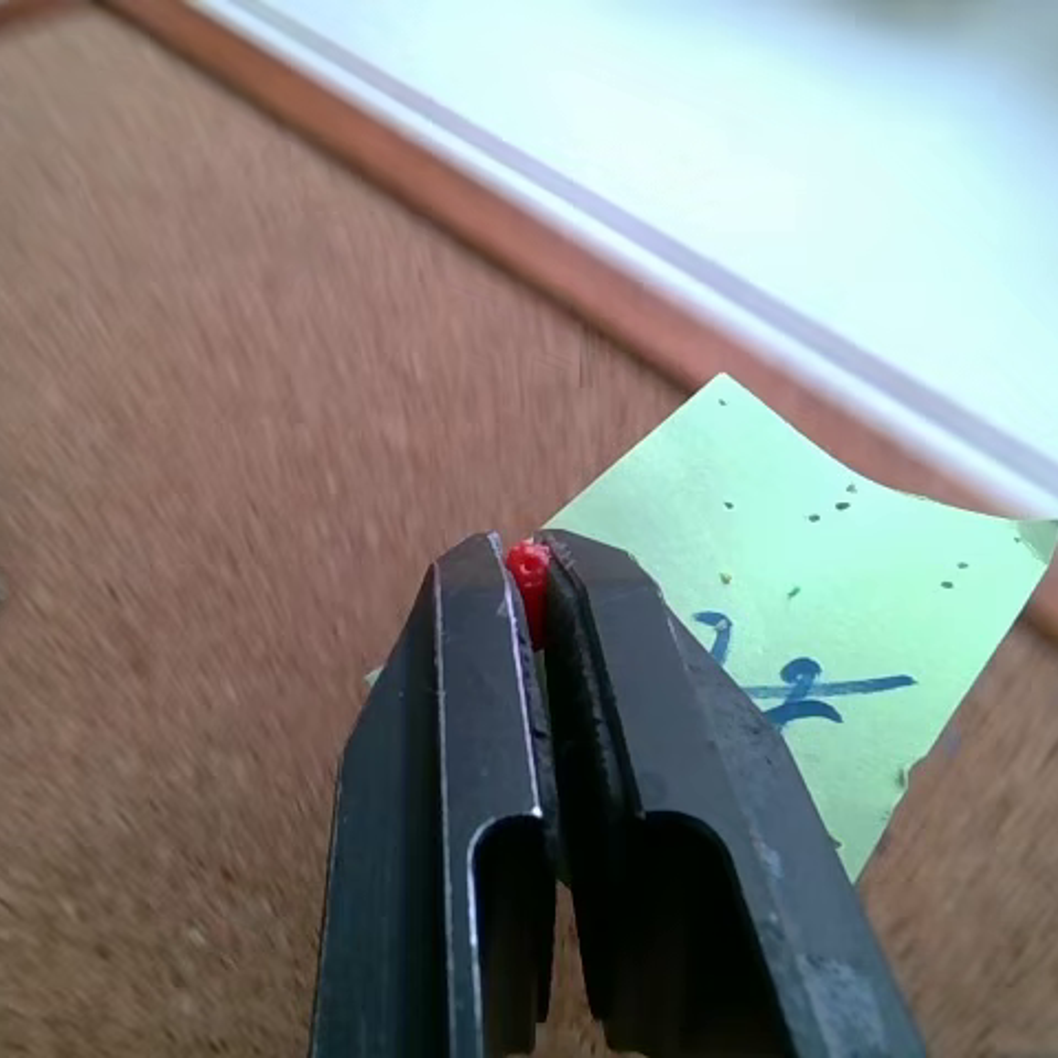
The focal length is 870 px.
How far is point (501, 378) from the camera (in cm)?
17.0
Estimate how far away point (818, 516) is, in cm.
14.5
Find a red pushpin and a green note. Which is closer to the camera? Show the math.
Red pushpin: pixel (527, 560), depth ≈ 8.9 cm
Green note: pixel (856, 600), depth ≈ 13.5 cm
Depths: 8.9 < 13.5
Answer: red pushpin
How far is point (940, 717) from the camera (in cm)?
12.5
